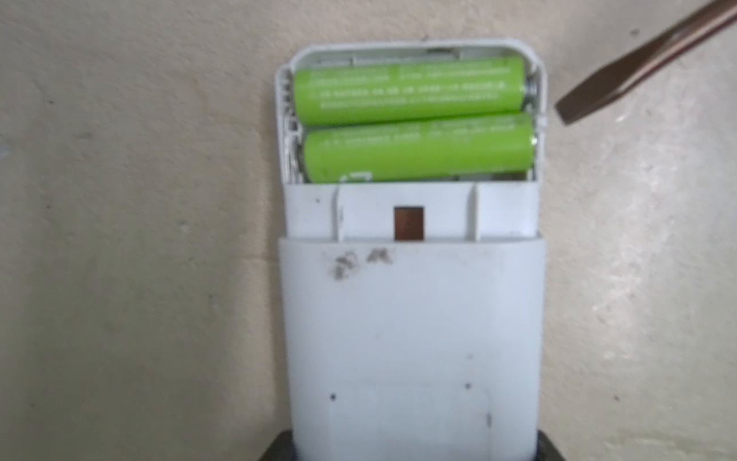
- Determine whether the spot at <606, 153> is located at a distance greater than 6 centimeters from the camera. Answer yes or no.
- yes
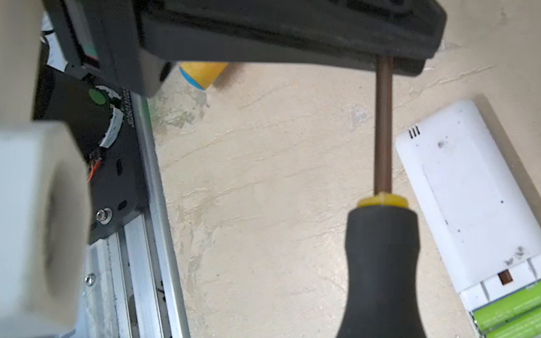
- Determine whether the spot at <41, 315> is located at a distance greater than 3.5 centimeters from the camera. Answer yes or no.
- yes
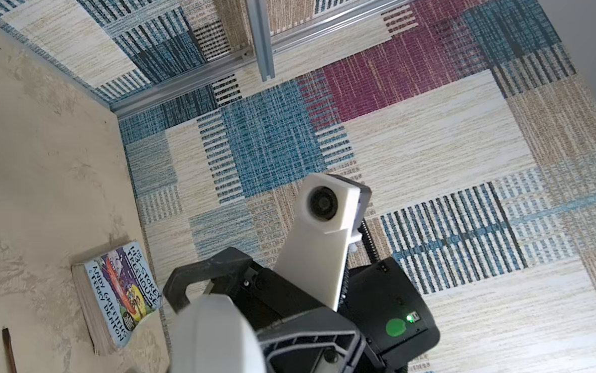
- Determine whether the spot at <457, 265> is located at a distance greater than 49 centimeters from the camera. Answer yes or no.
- yes
